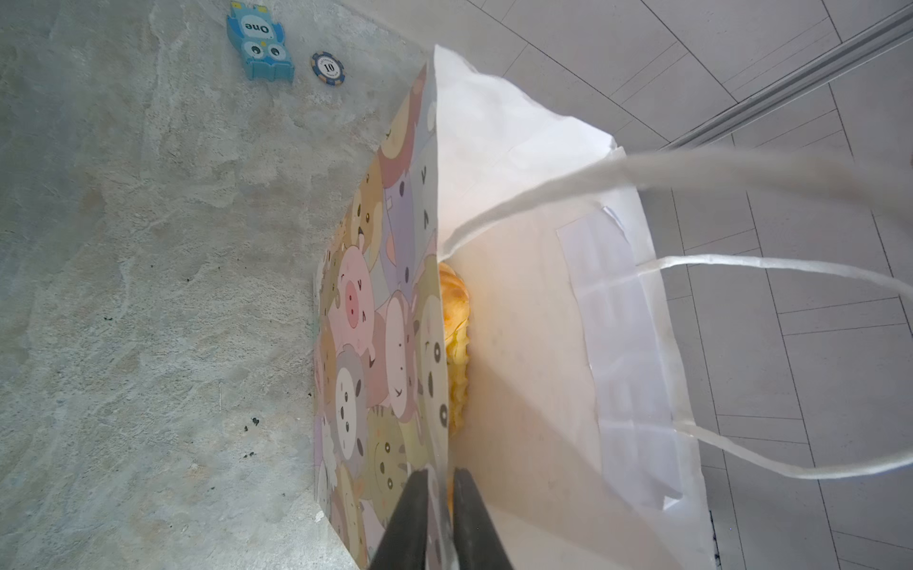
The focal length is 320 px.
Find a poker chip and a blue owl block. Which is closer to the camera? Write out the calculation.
Poker chip: at (327, 68), depth: about 38.4 cm
Blue owl block: at (260, 42), depth: about 33.8 cm
Depths: 33.8 < 38.4
Answer: blue owl block
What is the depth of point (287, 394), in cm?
29.9
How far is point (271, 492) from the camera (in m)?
0.278
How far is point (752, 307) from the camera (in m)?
0.656
